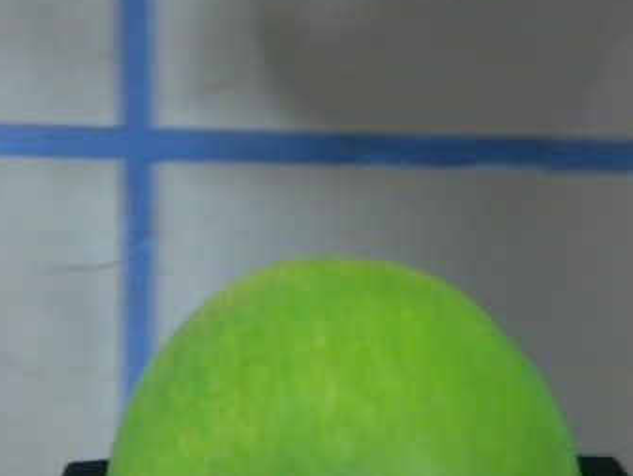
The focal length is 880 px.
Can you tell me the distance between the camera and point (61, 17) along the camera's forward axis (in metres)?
0.236

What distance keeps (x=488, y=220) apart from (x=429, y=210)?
0.058 feet

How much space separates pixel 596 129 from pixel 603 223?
0.030 metres

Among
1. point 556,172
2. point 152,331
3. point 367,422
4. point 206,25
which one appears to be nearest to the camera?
point 367,422

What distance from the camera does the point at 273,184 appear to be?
0.259 meters

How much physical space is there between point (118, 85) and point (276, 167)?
0.169 ft

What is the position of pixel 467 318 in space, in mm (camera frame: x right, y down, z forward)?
(29, 15, 172)

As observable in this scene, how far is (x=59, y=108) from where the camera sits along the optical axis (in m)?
0.247

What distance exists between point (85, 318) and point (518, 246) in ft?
0.447

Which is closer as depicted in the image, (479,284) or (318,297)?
(318,297)

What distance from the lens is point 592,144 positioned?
256 millimetres

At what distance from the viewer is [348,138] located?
0.832 ft

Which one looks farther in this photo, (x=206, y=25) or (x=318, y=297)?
(x=206, y=25)

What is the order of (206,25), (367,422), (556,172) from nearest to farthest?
(367,422)
(206,25)
(556,172)

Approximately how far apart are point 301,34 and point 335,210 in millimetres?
54

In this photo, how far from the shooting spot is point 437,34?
241mm

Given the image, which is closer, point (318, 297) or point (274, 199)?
point (318, 297)

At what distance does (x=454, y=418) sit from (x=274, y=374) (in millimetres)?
30

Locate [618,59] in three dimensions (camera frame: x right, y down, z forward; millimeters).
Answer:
(84, -50, 245)

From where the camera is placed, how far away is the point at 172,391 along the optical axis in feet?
0.495

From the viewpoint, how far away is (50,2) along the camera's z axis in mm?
234

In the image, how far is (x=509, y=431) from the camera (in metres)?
0.149

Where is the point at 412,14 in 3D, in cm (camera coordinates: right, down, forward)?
(2.6, -6.1, 23.8)
